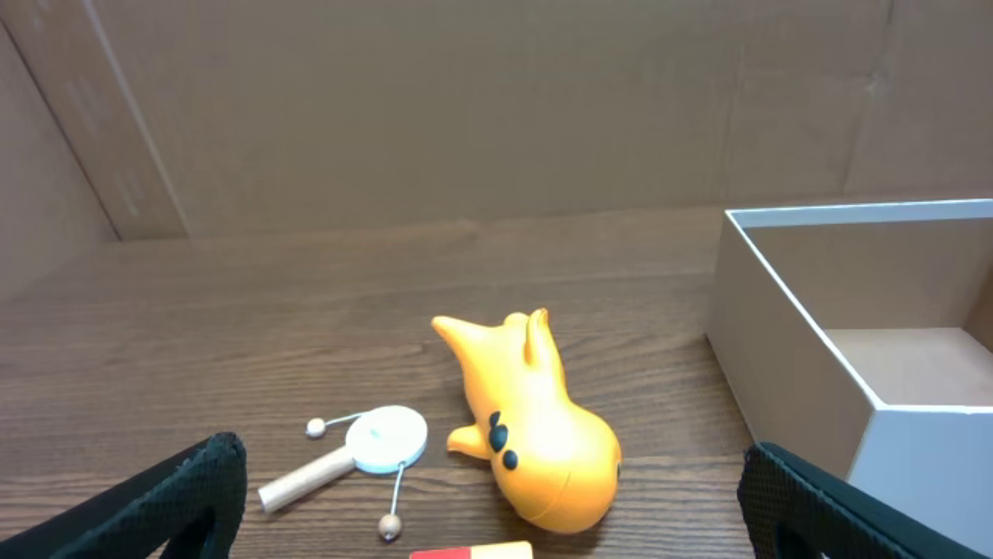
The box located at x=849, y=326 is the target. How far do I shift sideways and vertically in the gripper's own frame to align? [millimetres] right 261 mm, then down 121 mm
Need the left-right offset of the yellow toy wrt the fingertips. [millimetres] right 24 mm
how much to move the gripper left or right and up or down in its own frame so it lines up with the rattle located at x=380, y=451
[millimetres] left 70 mm, then down 152 mm
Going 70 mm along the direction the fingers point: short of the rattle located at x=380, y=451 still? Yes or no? yes
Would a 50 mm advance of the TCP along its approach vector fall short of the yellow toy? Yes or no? yes
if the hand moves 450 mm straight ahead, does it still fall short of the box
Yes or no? no
